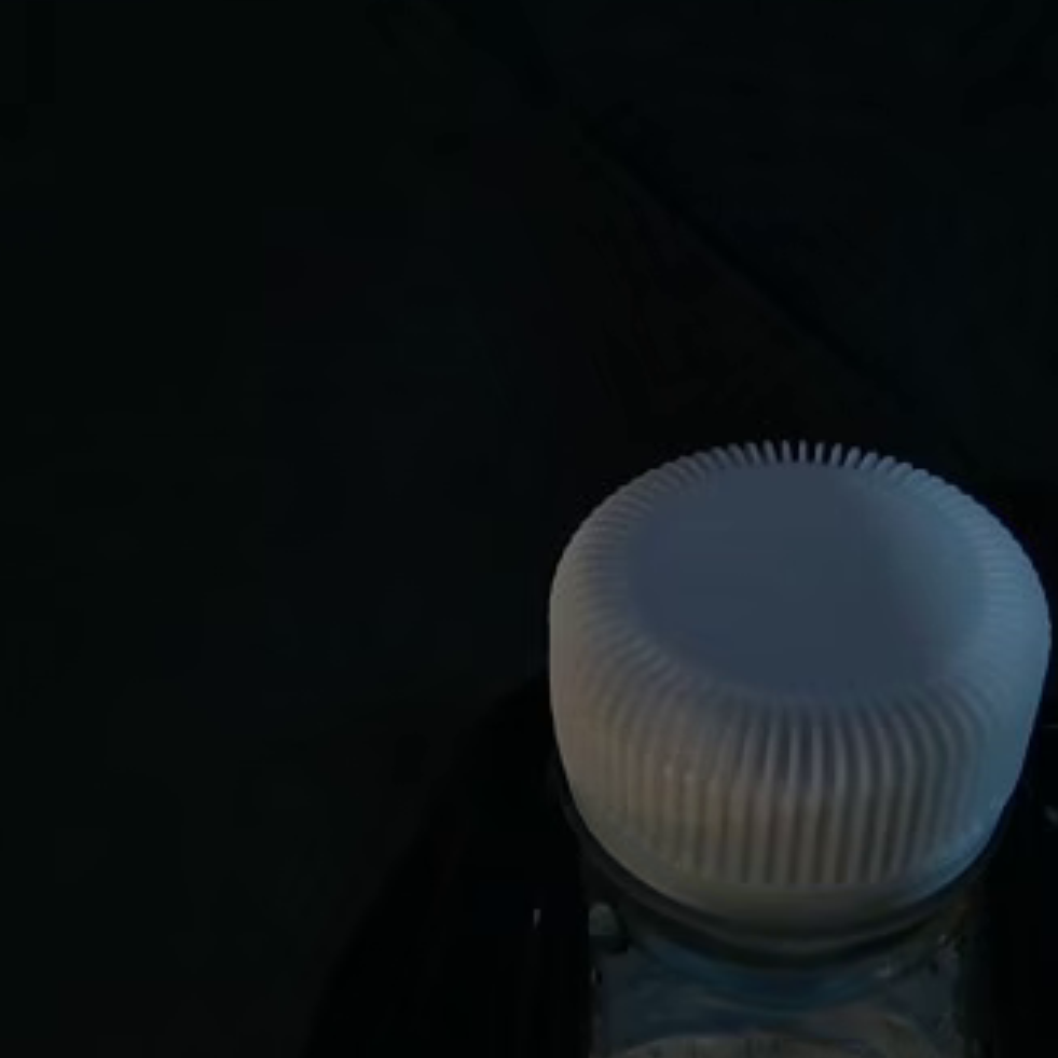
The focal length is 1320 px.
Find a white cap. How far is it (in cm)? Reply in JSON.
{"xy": [797, 629], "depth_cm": 7.2}
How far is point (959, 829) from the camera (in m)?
0.07
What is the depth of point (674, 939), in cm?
7.7
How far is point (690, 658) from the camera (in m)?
0.07
